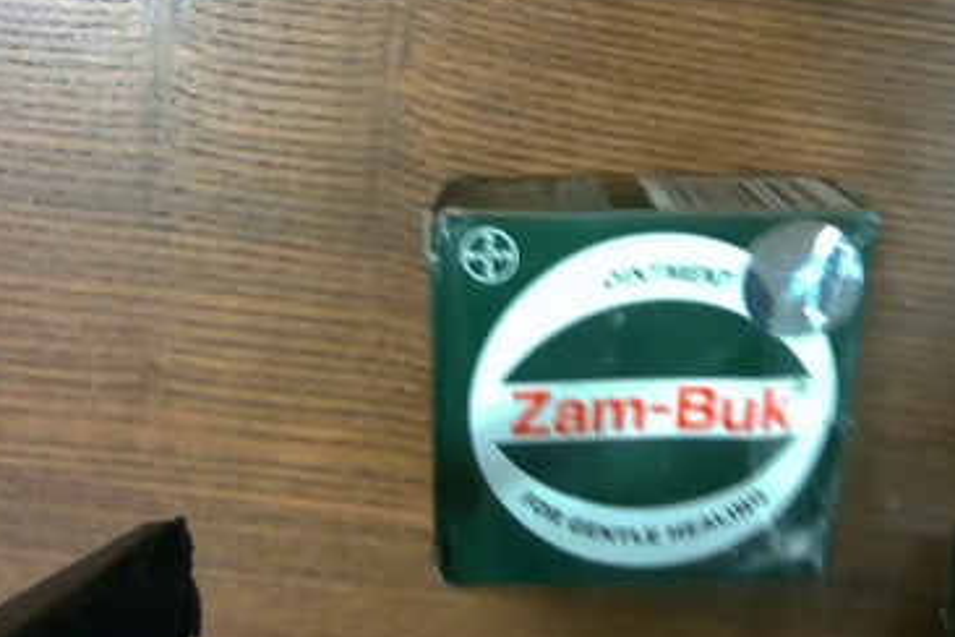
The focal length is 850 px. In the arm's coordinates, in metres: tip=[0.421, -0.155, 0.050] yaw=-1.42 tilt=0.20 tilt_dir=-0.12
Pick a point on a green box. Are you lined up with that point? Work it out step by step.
Green box: at (651, 298)
Going straight down, the gripper lands at: (554, 434)
Gap right in the picture ~ 0.014 m
Gap up in the picture ~ 0.021 m
Picture right, in the arm's axes = (cos(yaw), sin(yaw)) = (cos(-1.42), sin(-1.42)) = (0.150, -0.989)
Picture up, in the arm's axes = (-sin(yaw), cos(yaw)) = (0.989, 0.150)
Move = gap right * picture right + gap up * picture up = 0.014 * (0.150, -0.989) + 0.021 * (0.989, 0.150) = (0.023, -0.011) m
Goal = tip + move = (0.421, -0.155) + (0.023, -0.011) = (0.444, -0.166) m
Length of the move = sqrt(0.023**2 + (-0.011)**2) = 0.025 m
Lined up (within 0.02 m)? 0.025 >= 0.02, so no
